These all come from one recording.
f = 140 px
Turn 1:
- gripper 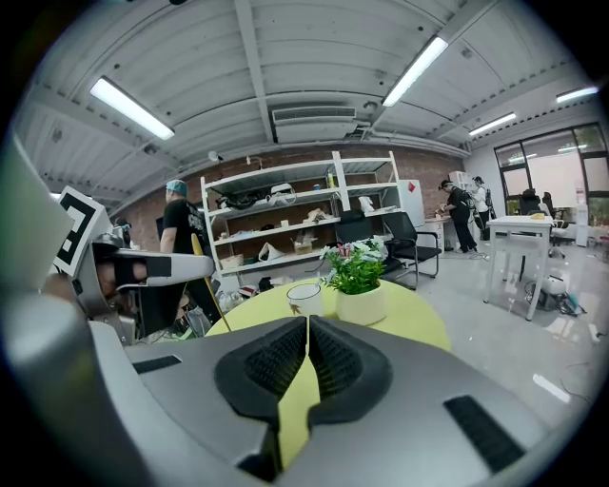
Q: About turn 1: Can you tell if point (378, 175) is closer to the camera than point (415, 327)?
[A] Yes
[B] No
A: [B]
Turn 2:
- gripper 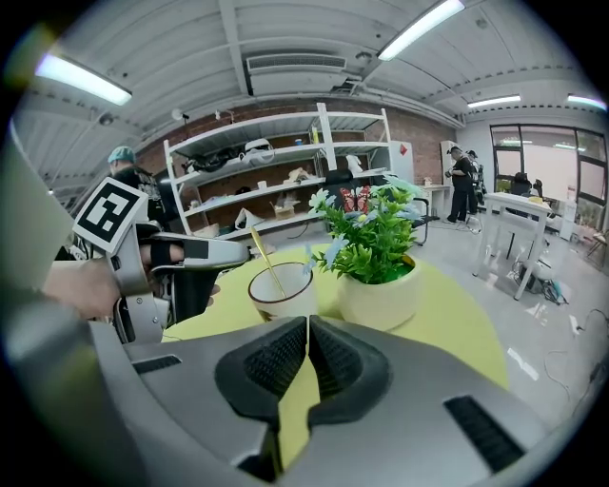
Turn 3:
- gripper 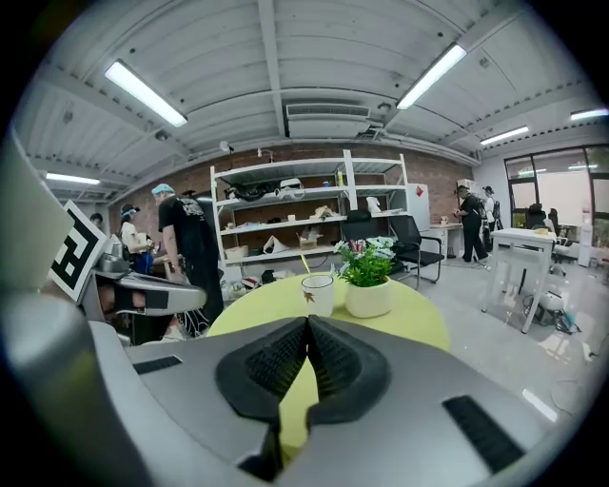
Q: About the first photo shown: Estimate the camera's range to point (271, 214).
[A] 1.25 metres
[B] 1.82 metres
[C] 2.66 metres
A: [C]
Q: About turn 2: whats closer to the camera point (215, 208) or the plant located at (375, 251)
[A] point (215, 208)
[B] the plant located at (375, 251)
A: [B]
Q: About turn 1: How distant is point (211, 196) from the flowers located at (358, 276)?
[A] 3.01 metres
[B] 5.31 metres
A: [A]
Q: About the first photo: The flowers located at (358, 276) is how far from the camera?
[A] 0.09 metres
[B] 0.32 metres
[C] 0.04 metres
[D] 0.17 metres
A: [B]
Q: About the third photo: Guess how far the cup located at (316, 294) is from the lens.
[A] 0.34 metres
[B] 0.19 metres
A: [A]
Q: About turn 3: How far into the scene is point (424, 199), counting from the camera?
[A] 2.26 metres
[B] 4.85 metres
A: [A]
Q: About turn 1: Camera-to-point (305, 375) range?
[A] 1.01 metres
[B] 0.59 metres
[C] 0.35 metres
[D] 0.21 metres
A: [D]
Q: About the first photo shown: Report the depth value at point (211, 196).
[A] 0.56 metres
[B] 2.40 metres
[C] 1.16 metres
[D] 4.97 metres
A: [B]
